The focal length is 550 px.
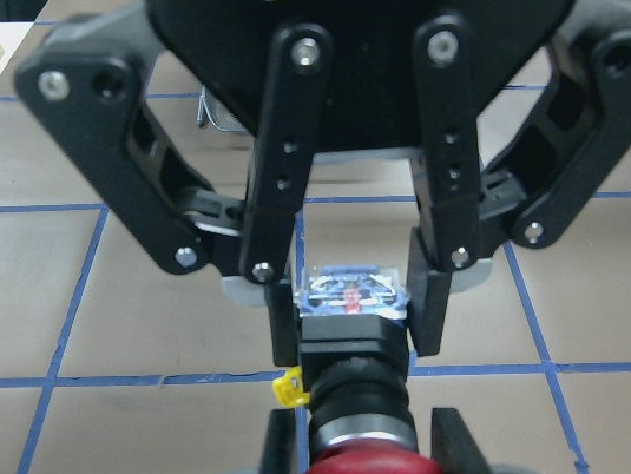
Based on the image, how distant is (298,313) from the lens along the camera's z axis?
0.548 feet

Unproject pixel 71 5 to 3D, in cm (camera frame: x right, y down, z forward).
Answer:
(-45.4, -43.2, 102.3)

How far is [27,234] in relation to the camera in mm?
648

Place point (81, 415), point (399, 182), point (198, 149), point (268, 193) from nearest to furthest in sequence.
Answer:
1. point (268, 193)
2. point (81, 415)
3. point (399, 182)
4. point (198, 149)

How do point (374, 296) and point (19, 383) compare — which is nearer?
point (374, 296)

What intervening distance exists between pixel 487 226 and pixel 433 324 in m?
0.04

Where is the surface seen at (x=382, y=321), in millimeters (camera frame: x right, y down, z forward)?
(20, 26, 165)

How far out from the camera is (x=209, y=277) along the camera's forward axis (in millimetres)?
602

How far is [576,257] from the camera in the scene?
0.62m

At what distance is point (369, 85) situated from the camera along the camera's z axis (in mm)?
116

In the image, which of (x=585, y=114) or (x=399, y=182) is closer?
(x=585, y=114)

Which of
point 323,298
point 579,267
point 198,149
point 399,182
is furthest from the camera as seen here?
point 198,149

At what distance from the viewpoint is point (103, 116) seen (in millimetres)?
113

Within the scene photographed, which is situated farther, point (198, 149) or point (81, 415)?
point (198, 149)

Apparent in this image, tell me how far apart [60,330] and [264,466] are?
0.50 meters

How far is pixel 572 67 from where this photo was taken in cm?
12.5

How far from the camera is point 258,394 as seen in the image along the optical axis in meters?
0.51

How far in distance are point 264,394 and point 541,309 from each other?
30.0 centimetres

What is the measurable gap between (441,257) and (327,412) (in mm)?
53

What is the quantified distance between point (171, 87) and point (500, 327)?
598mm

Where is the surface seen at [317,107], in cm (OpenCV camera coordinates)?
(0.1, -2.7, 11.4)

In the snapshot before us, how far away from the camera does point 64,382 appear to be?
1.710 ft

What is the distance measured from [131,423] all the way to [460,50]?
479mm
